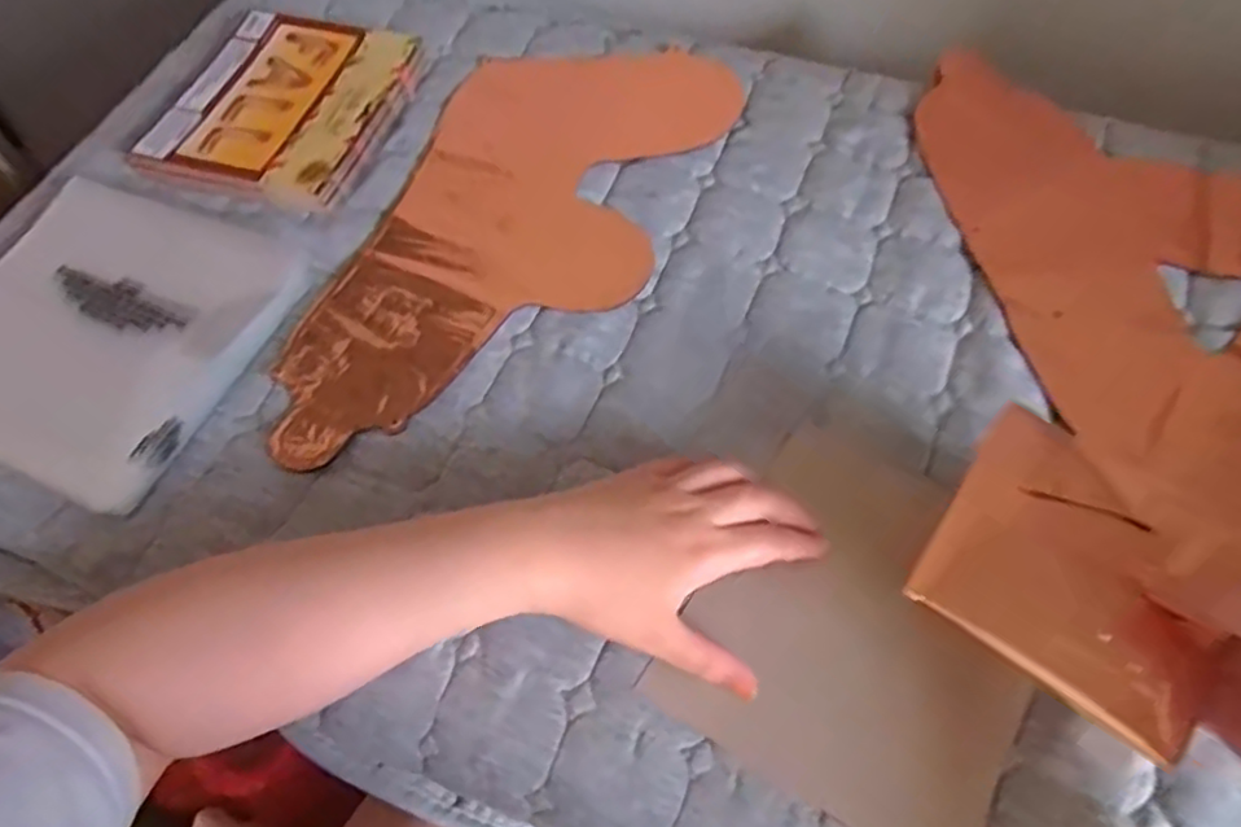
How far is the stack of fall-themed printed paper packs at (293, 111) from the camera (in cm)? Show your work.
Endpoints: (130, 160), (420, 44)
True size ≈ 25.0 cm
Size in the image = √((420 − 130)² + (160 − 44)²) = 312 px
Focal length ≈ 750 px
Depth = focal length × true size / size in the image = 750 × 25.0 / 312 = 60.1 cm
